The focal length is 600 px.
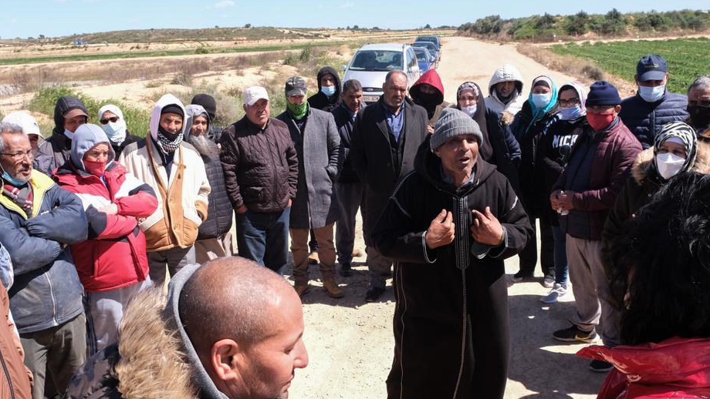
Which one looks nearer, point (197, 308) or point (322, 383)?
point (197, 308)

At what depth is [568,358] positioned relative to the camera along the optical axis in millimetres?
4787

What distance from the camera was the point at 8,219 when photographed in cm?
325

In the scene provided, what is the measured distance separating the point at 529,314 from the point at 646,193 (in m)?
2.15

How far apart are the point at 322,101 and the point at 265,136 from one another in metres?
2.46

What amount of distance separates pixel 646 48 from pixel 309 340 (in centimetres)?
5419

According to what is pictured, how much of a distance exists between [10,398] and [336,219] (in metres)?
4.00

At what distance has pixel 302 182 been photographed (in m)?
6.01

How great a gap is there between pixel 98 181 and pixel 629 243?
3473 mm

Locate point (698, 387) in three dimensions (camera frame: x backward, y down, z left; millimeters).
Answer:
(-1332, 416, -756)

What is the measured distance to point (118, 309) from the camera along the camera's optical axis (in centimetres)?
395

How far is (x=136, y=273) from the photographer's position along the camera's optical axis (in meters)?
4.02

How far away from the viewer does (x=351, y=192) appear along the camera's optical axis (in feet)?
21.2

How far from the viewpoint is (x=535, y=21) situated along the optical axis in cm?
8050

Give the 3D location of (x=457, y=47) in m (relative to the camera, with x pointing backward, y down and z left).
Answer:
(-57.25, -14.31, -9.60)

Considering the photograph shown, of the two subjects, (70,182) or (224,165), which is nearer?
(70,182)

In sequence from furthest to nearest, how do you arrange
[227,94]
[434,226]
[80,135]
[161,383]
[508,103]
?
1. [227,94]
2. [508,103]
3. [80,135]
4. [434,226]
5. [161,383]

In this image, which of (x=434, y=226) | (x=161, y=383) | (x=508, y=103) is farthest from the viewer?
(x=508, y=103)

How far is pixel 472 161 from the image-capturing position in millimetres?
3264

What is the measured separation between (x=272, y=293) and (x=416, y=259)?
175cm

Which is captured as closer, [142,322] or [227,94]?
[142,322]

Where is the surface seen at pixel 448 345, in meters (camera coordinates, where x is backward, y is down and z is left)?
(-3.29, 0.80, -0.51)

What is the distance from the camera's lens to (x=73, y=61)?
2100 inches
